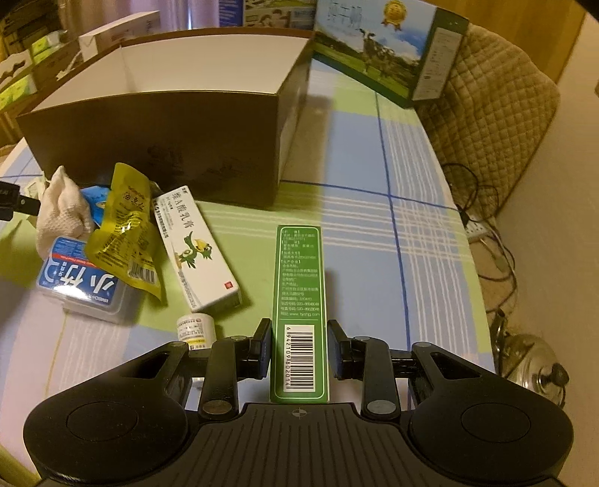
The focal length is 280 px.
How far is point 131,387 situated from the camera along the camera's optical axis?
0.188 ft

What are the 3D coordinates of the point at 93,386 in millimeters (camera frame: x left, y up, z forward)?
(54, -33, 53)

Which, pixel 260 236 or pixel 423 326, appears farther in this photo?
pixel 260 236

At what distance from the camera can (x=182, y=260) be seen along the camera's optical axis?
0.202 meters

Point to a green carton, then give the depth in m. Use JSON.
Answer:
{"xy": [300, 311], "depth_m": 0.131}

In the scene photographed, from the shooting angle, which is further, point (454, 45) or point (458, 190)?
point (458, 190)

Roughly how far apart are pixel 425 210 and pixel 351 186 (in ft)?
0.290

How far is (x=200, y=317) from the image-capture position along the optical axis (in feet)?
0.592

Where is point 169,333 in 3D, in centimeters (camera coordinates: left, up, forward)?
(10.0, -5.7, 19.4)

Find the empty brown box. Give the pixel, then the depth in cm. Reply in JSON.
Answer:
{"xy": [180, 142], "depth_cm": 20.8}

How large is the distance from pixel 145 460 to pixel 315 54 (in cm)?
67.6

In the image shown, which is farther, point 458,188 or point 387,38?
point 458,188

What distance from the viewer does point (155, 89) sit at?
0.386 meters

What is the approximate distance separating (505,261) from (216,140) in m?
0.825

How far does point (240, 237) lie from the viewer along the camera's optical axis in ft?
0.817

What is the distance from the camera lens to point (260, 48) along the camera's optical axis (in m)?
0.320

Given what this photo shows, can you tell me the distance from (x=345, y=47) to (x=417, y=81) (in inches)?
6.63

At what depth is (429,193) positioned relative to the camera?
305 mm

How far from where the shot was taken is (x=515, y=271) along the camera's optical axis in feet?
2.116
